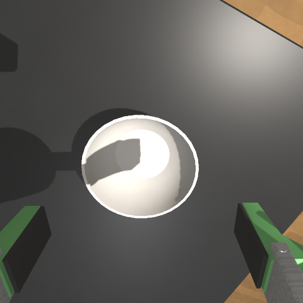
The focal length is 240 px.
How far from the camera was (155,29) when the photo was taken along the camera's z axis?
232 mm

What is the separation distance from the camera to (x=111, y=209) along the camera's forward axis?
26.5cm

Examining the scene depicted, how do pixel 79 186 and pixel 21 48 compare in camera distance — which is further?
pixel 79 186

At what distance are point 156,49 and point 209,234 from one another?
0.256 metres

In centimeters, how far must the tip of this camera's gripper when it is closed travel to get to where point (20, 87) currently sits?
21.0

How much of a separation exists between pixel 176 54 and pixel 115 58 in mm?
62

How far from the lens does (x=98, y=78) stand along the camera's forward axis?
25.2cm

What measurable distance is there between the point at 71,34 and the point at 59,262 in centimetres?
31.3

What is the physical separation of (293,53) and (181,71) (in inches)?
4.54

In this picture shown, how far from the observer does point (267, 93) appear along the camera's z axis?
25.4cm

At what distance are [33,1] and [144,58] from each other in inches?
4.46

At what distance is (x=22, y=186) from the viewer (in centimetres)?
30.7

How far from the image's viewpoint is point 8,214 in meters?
0.326

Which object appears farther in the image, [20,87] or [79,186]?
[79,186]

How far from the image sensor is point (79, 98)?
26.1cm

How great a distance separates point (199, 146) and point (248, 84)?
0.086 metres

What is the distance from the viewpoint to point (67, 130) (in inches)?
10.85

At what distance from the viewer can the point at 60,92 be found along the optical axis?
0.847 ft

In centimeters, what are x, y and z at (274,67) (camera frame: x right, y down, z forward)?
(13.0, -8.8, 24.3)

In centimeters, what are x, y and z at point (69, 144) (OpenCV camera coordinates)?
(-9.6, -0.8, 28.3)

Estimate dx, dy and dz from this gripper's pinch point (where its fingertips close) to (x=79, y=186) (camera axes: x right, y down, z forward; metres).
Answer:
(-0.087, 0.007, 0.173)

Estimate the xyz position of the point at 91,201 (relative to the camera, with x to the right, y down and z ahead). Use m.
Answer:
(-0.078, 0.066, 0.316)
